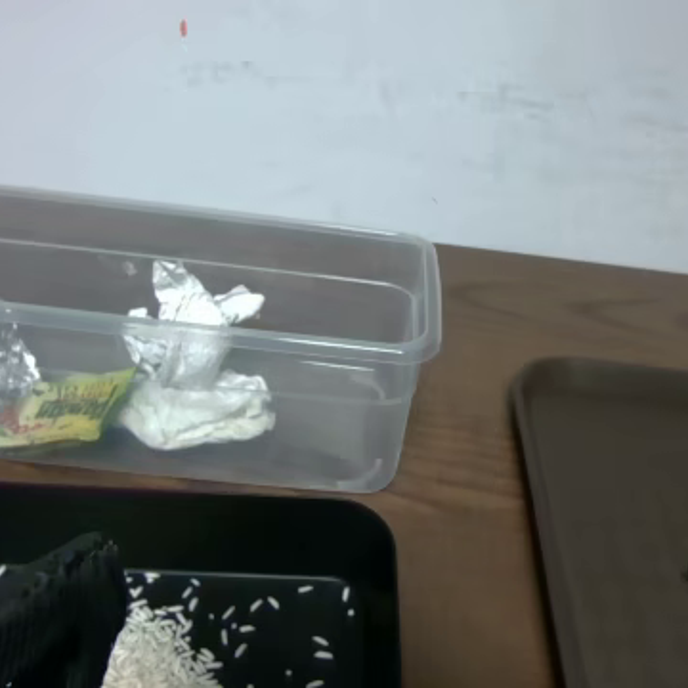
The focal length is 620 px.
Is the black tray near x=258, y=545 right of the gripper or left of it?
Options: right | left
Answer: left
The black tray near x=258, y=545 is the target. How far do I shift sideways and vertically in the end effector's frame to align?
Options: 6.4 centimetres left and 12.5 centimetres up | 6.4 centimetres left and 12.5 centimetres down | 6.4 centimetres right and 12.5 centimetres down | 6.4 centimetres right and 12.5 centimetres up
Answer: 6.4 centimetres left and 12.5 centimetres down
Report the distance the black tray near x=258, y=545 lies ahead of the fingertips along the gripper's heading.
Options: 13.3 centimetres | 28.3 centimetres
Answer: 13.3 centimetres
